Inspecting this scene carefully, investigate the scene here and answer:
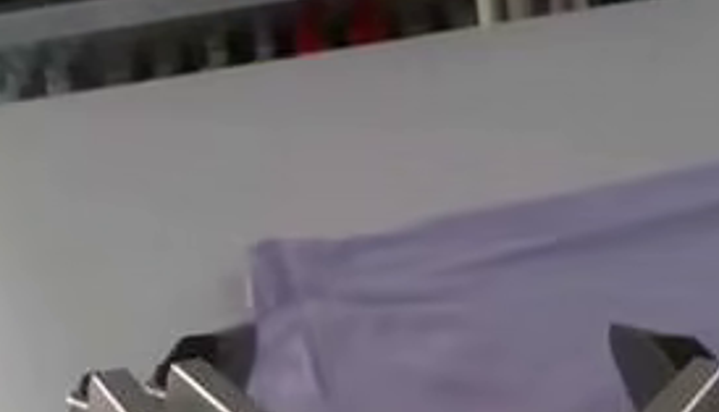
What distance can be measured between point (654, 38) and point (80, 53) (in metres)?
1.00

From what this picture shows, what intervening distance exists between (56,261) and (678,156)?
30.3 centimetres

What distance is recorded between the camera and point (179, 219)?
42.9cm

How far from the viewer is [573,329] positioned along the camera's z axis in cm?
32.4

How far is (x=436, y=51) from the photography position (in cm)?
57.2

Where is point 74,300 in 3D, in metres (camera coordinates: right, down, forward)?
(-0.123, 0.040, 0.382)

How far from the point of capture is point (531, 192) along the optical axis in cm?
40.8

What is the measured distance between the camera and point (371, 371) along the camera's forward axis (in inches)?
12.55

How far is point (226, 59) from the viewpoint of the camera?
1.26 meters

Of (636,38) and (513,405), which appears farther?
(636,38)

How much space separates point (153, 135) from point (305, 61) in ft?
0.41

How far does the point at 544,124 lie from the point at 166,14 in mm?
739

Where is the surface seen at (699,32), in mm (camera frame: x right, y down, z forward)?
(220, -112, 542)

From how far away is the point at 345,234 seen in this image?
1.307 ft

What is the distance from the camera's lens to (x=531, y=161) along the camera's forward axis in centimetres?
43.3

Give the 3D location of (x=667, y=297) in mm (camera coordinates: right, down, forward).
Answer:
(119, 35, 331)

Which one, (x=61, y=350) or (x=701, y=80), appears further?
(x=701, y=80)

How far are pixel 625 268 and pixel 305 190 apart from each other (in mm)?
165

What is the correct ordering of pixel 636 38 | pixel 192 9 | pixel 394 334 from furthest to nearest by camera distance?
1. pixel 192 9
2. pixel 636 38
3. pixel 394 334

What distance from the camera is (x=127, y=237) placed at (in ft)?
1.38

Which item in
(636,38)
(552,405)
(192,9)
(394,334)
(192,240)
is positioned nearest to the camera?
(552,405)

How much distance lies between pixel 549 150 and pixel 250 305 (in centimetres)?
17.5
